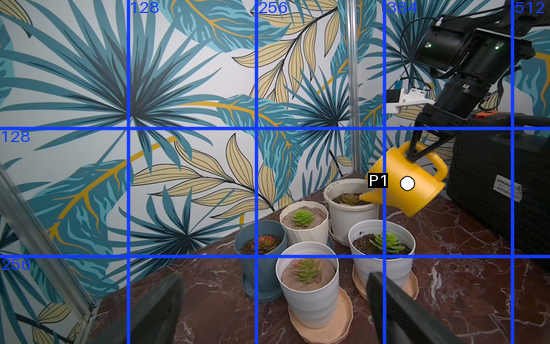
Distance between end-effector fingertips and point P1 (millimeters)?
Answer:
roughly 406mm
